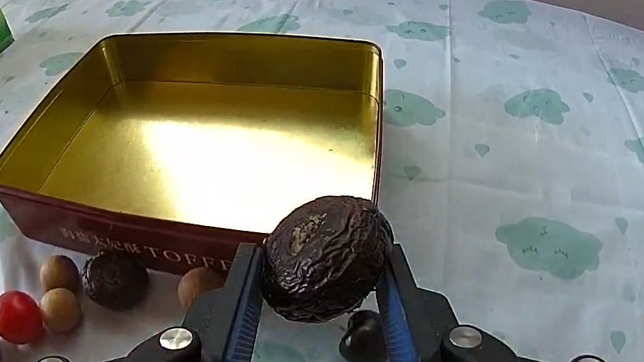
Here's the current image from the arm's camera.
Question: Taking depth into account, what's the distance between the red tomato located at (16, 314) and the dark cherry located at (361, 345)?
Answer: ~0.180 meters

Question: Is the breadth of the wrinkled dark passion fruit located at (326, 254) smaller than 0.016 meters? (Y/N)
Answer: N

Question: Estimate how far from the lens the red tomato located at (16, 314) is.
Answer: ~0.174 meters

